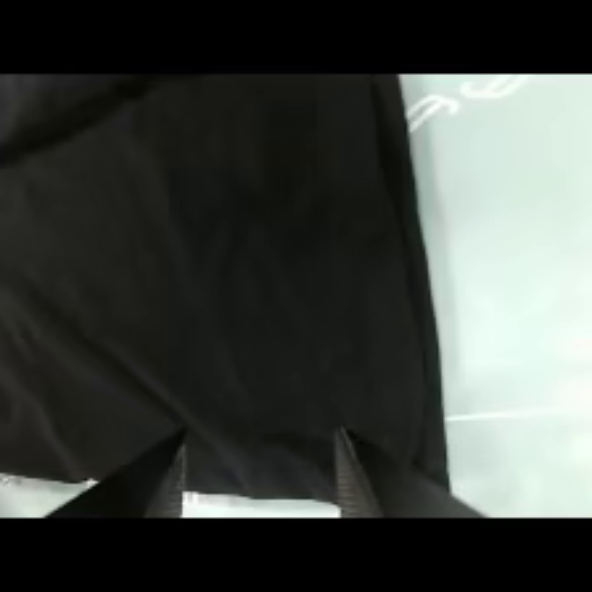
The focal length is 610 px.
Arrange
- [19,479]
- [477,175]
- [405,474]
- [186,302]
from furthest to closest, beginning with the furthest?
[19,479] > [186,302] > [477,175] > [405,474]

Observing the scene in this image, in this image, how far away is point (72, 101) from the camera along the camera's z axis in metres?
0.31

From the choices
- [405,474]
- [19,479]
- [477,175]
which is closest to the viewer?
[405,474]

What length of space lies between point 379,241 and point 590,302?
0.08 meters

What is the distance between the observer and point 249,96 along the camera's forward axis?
25.9cm

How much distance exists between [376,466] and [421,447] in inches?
4.31

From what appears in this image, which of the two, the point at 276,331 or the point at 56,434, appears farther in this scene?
the point at 56,434

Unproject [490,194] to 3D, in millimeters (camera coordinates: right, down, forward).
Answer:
(82, -48, 214)

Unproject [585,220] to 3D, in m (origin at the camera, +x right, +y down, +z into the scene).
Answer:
(0.108, -0.036, 0.200)

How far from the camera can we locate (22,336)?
400mm

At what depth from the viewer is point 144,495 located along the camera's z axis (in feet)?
0.47

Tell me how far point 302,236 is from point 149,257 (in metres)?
0.10

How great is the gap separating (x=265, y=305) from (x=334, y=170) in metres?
0.07

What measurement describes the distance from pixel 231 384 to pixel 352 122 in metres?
0.14

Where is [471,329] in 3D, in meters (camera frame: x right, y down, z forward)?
(0.083, 0.000, 0.234)

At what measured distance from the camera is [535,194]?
0.677 feet

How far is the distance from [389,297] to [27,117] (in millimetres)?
222

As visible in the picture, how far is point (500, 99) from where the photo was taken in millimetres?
204

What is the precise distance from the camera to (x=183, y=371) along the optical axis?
32.8 centimetres

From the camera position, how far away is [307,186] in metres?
0.26

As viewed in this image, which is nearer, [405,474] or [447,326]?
[405,474]

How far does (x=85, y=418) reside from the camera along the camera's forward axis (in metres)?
0.39

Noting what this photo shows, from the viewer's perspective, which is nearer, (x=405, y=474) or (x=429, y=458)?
(x=405, y=474)
